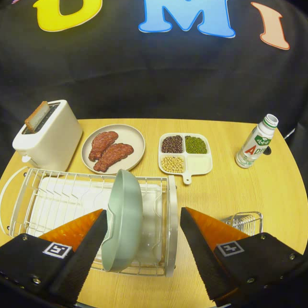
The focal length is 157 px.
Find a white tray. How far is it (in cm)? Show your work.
Location: (187, 157)
Edges: (158, 158), (212, 158)
Size in the image = 212 - 158 = 54 px
Actual size: about 15.8 cm
Depth = focal length * actual size / size in the image = 157 * 15.8 / 54 = 45.9 cm
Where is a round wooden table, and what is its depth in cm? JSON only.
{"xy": [256, 196], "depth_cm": 34.0}
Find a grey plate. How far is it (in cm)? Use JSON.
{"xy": [129, 136], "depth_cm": 51.2}
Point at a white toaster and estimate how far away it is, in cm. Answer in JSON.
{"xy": [51, 139], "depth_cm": 35.8}
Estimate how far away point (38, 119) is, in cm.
36.2
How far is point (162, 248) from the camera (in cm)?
27.7
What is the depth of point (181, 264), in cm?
24.6
